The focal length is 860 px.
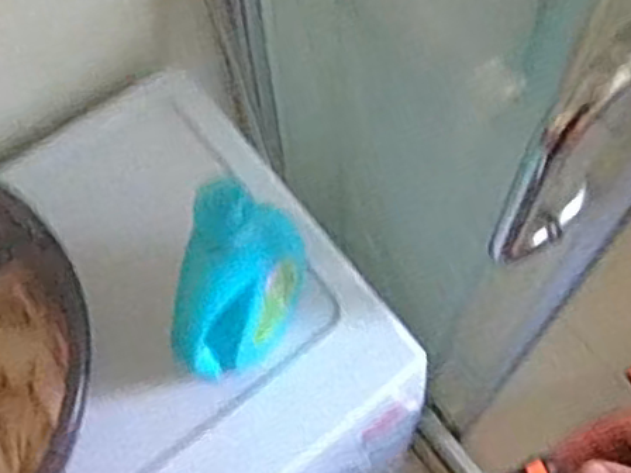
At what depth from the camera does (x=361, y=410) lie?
0.811 metres

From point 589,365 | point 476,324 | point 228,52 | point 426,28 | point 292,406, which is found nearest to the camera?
point 292,406

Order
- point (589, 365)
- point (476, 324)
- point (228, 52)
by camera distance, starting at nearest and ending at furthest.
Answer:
point (228, 52) < point (476, 324) < point (589, 365)

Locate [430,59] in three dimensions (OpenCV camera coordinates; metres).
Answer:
(0.142, -0.218, 1.058)

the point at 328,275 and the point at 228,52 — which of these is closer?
the point at 328,275

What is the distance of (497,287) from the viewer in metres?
1.233

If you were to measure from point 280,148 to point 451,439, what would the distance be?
61.9 cm

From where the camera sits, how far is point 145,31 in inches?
34.75

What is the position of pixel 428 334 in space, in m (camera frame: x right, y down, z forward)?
(0.184, 0.159, 1.391)

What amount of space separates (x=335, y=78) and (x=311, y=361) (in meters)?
0.404

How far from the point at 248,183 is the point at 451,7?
364mm

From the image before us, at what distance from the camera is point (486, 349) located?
1332mm

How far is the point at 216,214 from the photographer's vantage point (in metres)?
0.607

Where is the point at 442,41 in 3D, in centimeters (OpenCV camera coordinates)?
(15.7, -24.0, 105.4)

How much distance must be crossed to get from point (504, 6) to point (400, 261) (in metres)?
0.425

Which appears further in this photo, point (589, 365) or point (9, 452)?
point (589, 365)

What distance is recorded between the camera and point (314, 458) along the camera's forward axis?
82.1 centimetres

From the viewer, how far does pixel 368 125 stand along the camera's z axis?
1117 millimetres

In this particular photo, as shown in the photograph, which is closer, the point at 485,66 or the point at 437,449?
the point at 485,66

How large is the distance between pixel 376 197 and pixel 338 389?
18.30 inches

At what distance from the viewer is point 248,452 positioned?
2.671ft

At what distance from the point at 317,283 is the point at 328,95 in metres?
0.345

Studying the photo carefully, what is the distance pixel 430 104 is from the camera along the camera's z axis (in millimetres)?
1083
